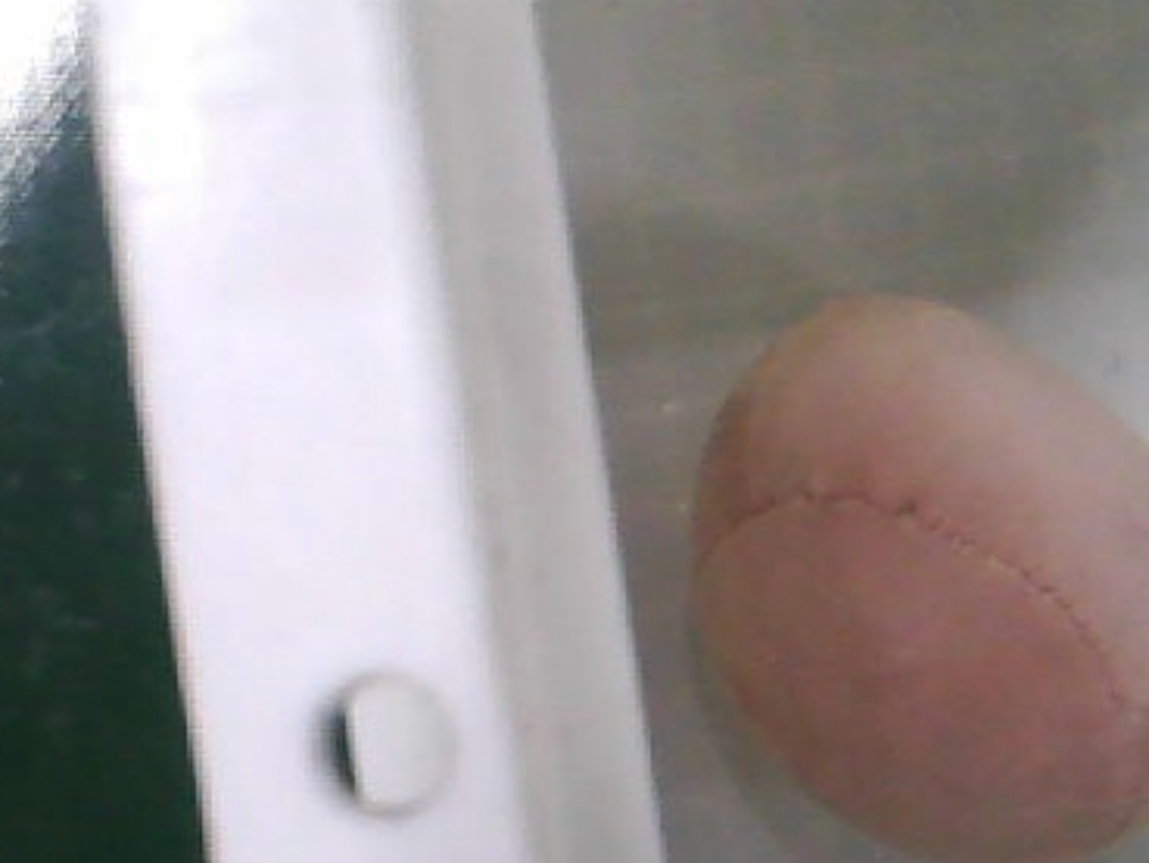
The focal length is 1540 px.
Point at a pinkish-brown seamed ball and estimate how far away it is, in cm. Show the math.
Pixel: (963, 587)
Opposite edges: (801, 787), (1111, 412)
Size in the image = sqrt((1111 - 801)^2 + (787 - 412)^2) = 487 px
Physical size ≈ 6.9 cm
Distance = focal length * physical size / size in the image = 1540 * 6.9 / 487 = 21.8 cm
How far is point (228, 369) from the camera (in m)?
0.071
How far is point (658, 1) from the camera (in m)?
0.282
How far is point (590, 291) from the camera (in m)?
0.282
